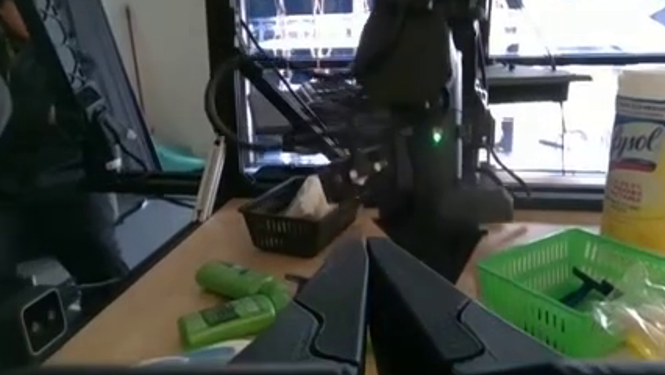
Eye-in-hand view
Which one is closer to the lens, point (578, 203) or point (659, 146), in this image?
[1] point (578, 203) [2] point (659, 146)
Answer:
2
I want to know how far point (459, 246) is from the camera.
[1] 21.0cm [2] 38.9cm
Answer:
2
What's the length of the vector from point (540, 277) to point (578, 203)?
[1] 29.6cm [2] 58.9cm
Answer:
1
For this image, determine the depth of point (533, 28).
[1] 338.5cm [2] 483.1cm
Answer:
1
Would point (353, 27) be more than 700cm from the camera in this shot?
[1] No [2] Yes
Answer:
1
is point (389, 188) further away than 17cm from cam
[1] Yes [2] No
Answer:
1
